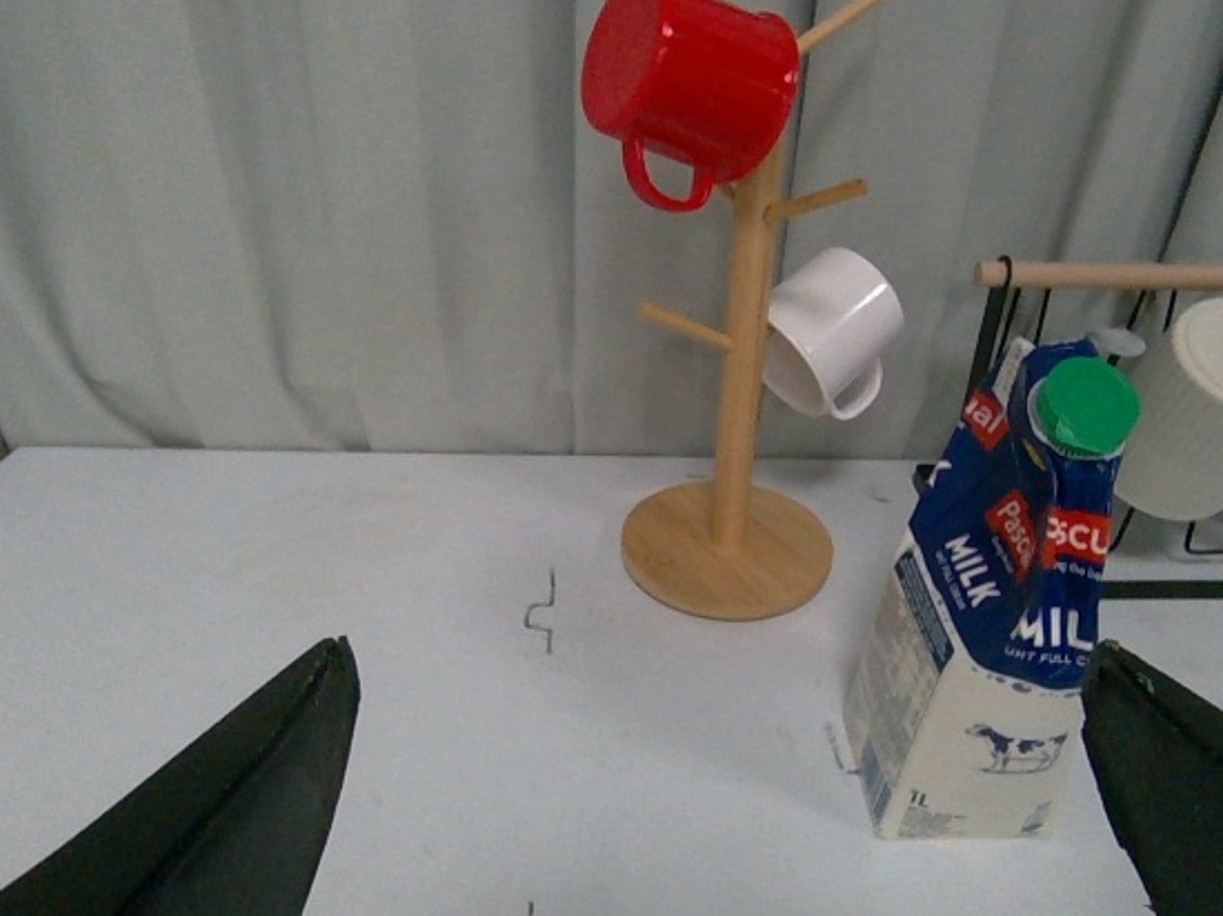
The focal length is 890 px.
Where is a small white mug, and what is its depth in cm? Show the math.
Pixel: (832, 323)
Opposite edges: (800, 413), (856, 254)
Apparent span = √((856 − 800)² + (413 − 254)²) = 169 px
Physical span ≈ 9.0 cm
Depth = focal length × physical span ÷ apparent span = 890 × 9.0 ÷ 169 = 47.4 cm
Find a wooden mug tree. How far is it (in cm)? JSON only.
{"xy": [739, 359], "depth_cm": 45.5}
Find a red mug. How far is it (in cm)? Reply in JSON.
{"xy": [690, 58], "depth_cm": 33.9}
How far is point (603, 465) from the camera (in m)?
0.62
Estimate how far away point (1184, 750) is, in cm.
8.3
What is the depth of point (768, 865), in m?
0.36
